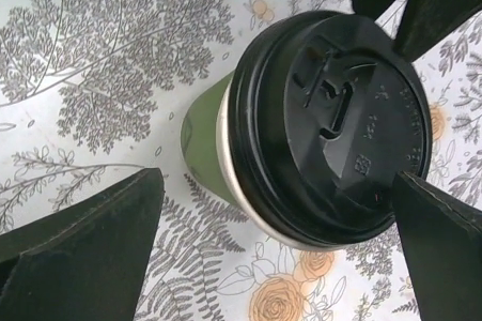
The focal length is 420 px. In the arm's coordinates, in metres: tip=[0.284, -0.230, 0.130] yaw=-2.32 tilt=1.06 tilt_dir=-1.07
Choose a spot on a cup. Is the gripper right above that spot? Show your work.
Cup: at (302, 137)
Spot straight below the gripper: (277, 180)
Gap right in the image ≈ -0.001 m
Gap up in the image ≈ 0.014 m
Image right, in the arm's axes = (cos(yaw), sin(yaw)) = (cos(-2.32), sin(-2.32)) = (-0.681, -0.732)
Image up, in the arm's axes = (-sin(yaw), cos(yaw)) = (0.732, -0.681)
Move = gap right × image right + gap up × image up = -0.001 × (-0.681, -0.732) + 0.014 × (0.732, -0.681) = (0.011, -0.009) m
Target = tip + move = (0.284, -0.230) + (0.011, -0.009) = (0.295, -0.239) m
Distance to move = √(0.011² + (-0.009)²) = 0.014 m
Lined up (within 0.02 m)? 0.014 < 0.02, so yes
